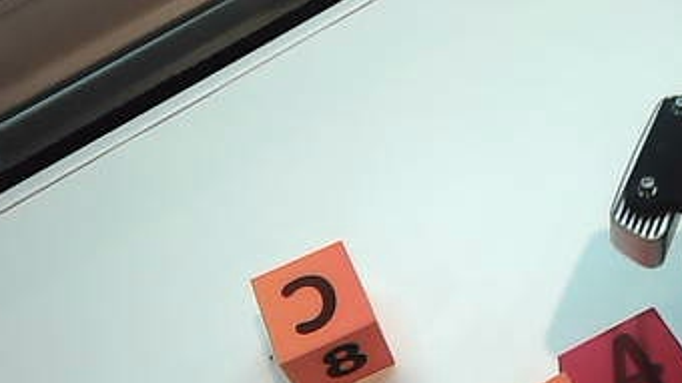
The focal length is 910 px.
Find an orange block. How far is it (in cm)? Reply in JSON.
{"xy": [317, 311], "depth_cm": 43.9}
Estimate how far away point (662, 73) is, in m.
0.550
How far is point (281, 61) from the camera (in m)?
0.608
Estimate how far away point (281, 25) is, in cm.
62.8
